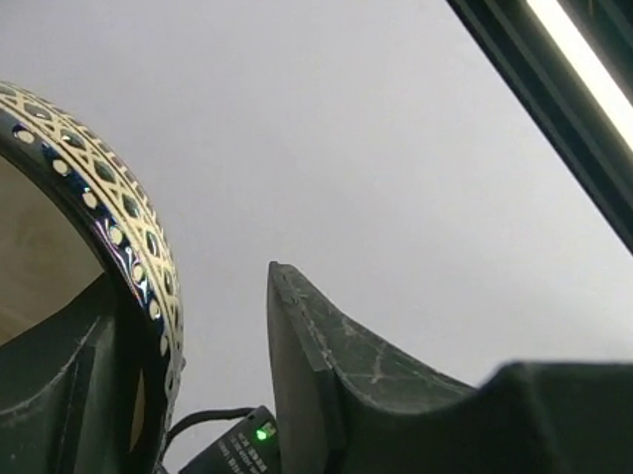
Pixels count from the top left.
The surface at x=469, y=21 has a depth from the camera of two thousand five hundred two millimetres.
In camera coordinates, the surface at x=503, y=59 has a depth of two thousand five hundred twenty-one millimetres.
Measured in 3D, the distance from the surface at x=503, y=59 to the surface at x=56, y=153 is two thousand six hundred nineteen millimetres.
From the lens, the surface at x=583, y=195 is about nine hundred twenty-four millimetres away.
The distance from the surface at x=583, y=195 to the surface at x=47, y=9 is seven hundred forty-eight millimetres.
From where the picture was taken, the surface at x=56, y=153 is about one hundred one millimetres away.
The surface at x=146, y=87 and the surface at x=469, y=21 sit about two thousand twenty-three millimetres from each other.
